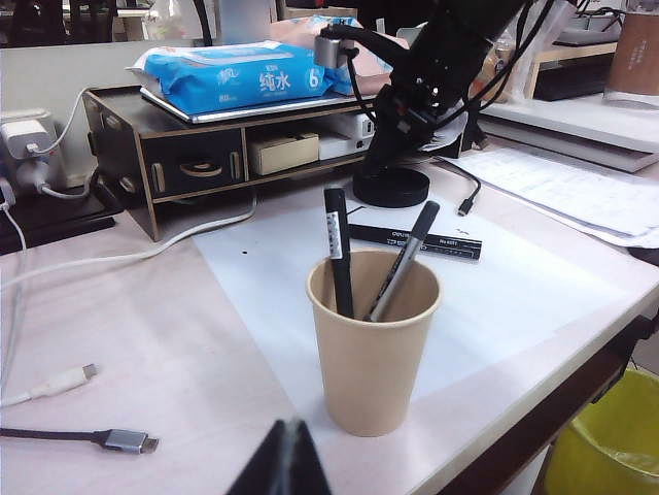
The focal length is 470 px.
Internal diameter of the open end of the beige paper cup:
0.068 m
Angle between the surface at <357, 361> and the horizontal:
83 degrees
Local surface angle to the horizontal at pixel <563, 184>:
1 degree
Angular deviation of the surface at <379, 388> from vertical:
8 degrees
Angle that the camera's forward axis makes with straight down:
60 degrees
